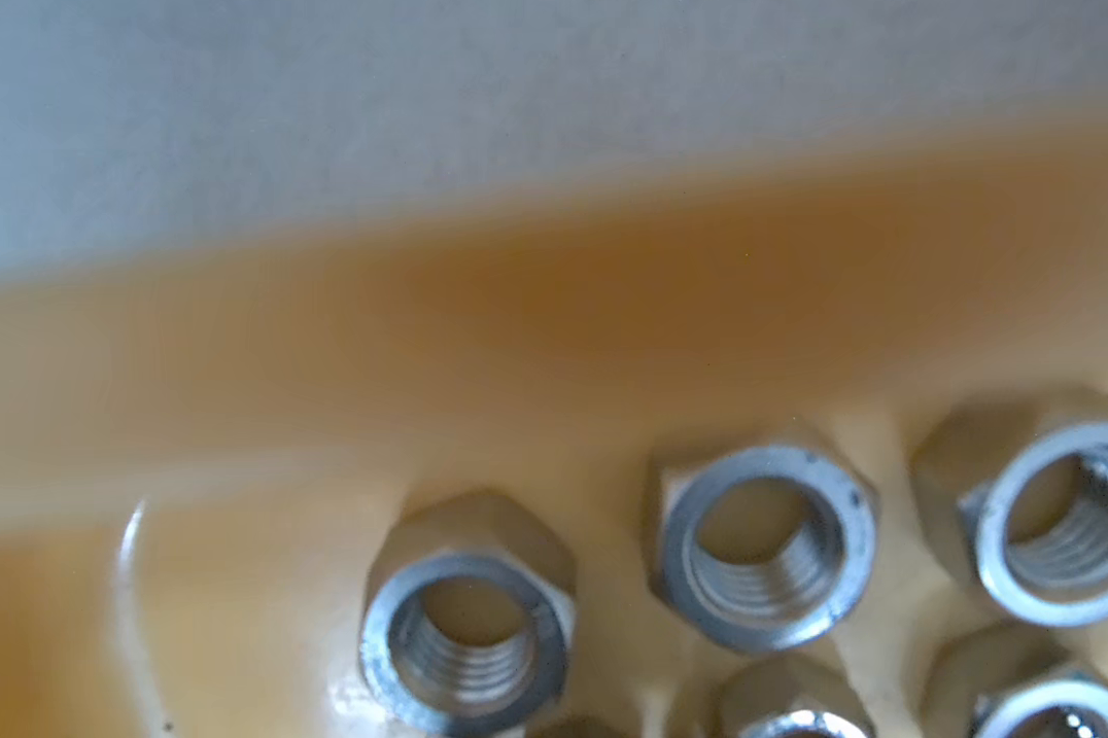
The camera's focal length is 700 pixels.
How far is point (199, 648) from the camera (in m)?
0.096
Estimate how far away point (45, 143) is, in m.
0.080
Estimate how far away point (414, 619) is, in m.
0.087
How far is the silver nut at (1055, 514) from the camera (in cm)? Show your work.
Real span ≈ 2.6 cm
Edge pixels: (1037, 395), (1072, 626)
Span in the image = √((1072 - 1037)² + (626 - 395)²) = 234 px
Depth = focal length · real span / span in the image = 700 · 2.6 / 234 = 7.8 cm
